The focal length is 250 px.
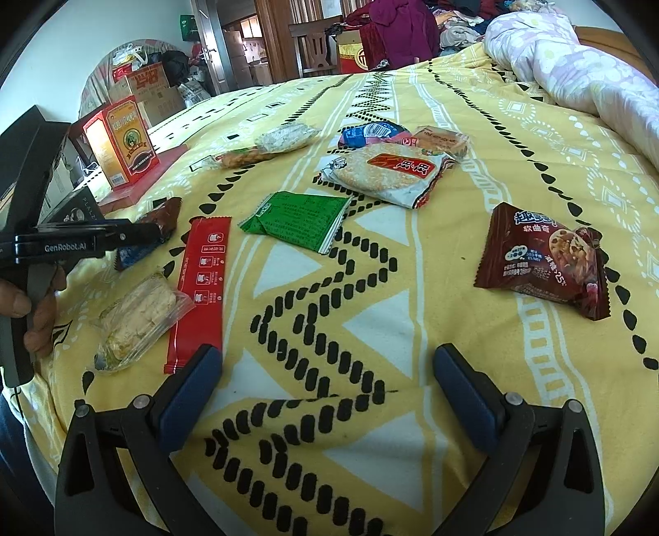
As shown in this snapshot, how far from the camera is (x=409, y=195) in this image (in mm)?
147

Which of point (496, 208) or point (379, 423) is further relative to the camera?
point (496, 208)

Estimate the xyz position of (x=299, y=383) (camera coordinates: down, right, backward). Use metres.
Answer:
(0.042, -0.011, -0.091)

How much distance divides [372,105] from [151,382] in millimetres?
462

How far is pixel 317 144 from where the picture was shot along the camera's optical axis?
26.3cm

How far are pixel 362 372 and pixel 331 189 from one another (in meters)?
0.139

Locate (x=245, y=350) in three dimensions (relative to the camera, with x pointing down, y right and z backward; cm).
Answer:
(3.3, -3.7, -10.4)

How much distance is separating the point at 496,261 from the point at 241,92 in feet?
3.802

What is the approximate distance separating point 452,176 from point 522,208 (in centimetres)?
6.3

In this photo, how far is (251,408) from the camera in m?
0.083

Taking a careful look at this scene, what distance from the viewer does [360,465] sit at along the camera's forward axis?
0.065 metres

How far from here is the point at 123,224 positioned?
0.443ft

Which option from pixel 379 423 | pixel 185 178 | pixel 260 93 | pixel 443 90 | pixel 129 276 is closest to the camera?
pixel 379 423

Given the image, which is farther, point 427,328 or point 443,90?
point 443,90

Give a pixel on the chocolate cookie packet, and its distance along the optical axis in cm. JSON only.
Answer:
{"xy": [543, 260], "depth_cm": 9.3}

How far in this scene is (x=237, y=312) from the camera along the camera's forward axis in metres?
0.119

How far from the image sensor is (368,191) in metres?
0.159

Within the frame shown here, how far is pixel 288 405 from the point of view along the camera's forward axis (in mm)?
83
